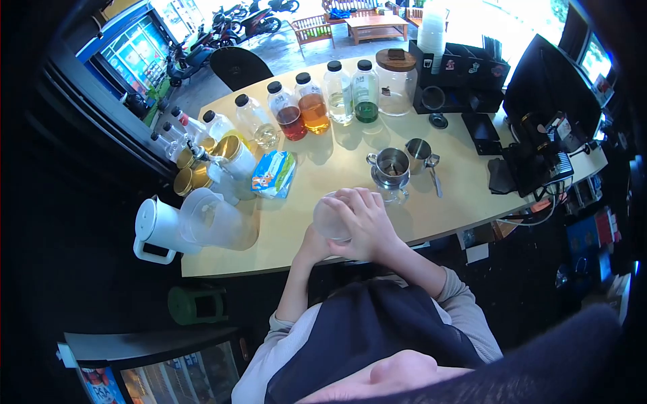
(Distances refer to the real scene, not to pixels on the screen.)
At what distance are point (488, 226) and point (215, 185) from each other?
1368 millimetres

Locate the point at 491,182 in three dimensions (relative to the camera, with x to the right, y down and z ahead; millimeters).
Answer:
(535, -84, 514)

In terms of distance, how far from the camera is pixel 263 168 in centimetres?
59.7

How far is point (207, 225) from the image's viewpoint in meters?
0.49

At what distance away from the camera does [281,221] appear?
2.010 feet

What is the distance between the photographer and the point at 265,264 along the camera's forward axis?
58.8 cm

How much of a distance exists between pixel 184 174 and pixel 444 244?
1346 millimetres

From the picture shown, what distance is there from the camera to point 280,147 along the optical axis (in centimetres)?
68.6

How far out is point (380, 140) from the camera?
63.1 cm

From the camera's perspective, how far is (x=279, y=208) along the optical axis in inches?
24.55

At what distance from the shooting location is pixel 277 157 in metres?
0.59

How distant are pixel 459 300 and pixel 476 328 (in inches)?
4.14

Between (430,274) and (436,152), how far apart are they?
416 millimetres

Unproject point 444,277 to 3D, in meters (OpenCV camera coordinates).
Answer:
(0.236, 0.140, 0.352)

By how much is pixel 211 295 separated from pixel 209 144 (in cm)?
132.5

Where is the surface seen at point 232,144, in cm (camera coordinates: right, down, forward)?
(-27.3, -18.3, 53.0)

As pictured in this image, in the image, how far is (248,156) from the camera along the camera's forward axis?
576 mm
